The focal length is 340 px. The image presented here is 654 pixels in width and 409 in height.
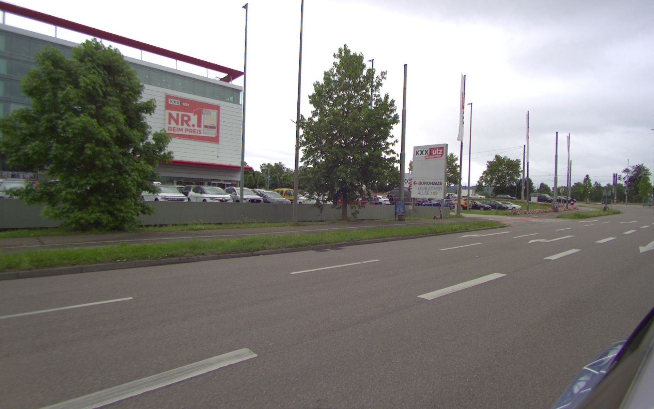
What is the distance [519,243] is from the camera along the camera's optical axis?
12.4 metres

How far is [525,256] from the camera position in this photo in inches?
377

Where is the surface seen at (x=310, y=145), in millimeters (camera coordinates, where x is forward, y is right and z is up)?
(20448, -762, 3226)

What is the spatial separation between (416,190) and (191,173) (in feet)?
185

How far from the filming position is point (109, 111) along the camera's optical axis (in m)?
11.0

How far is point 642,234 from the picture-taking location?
51.6ft

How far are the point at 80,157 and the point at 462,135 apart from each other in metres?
25.0

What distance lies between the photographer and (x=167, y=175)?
6867 centimetres

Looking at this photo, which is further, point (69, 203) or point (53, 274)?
point (69, 203)

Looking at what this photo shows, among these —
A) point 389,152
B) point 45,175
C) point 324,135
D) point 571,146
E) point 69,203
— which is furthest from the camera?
point 571,146

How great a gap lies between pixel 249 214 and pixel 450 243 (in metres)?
13.9

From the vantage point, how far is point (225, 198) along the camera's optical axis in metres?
22.3

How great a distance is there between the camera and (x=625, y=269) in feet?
25.1

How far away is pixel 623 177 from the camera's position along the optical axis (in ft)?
228

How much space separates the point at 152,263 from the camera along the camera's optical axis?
26.3 feet

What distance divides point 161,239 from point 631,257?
44.9ft

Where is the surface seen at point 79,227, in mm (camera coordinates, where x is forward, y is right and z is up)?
(12005, -8637, -934)

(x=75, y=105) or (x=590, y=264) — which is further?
(x=75, y=105)

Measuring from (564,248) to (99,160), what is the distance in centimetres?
1532

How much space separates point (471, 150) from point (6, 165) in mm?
43907

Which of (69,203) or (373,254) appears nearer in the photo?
(373,254)

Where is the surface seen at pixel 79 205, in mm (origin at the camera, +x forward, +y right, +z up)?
(11966, -8599, -163)

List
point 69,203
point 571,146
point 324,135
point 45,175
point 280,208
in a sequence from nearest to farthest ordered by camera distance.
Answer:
point 69,203
point 45,175
point 324,135
point 280,208
point 571,146
